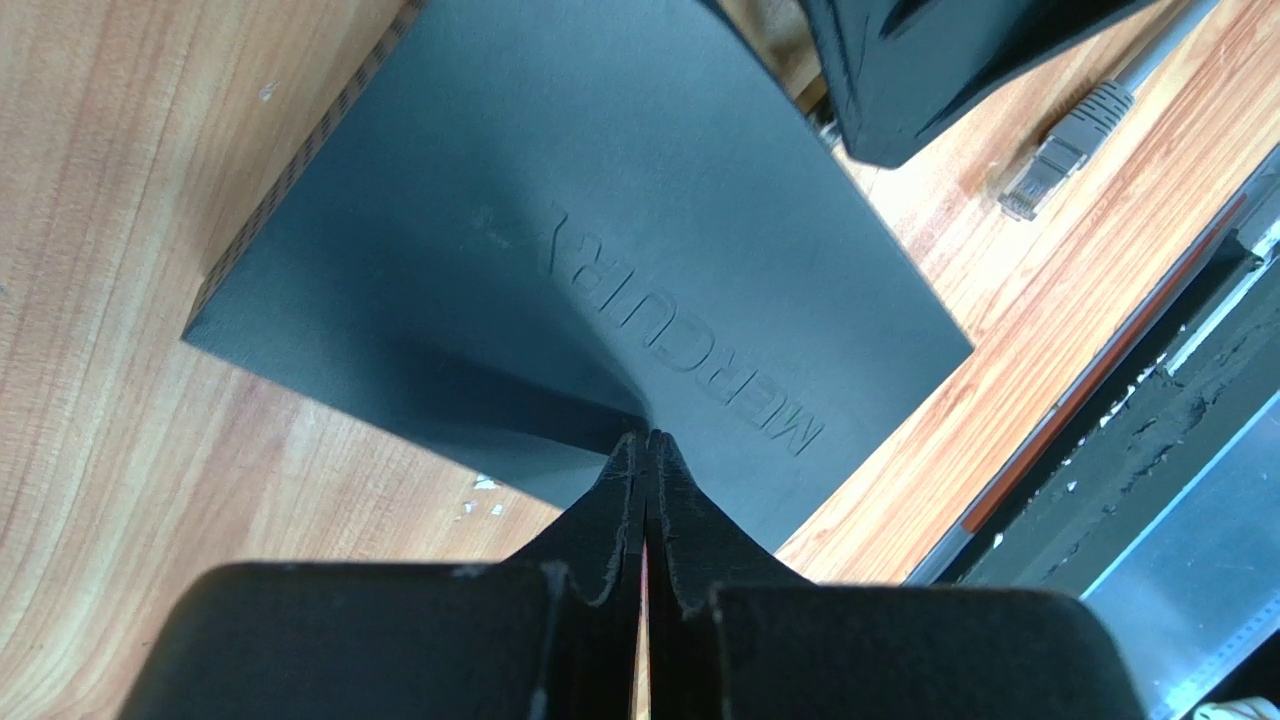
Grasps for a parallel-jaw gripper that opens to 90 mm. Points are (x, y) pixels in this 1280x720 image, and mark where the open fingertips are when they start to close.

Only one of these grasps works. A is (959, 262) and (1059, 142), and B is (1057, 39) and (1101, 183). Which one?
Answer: B

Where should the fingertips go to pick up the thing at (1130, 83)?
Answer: [[1039, 88], [1085, 181]]

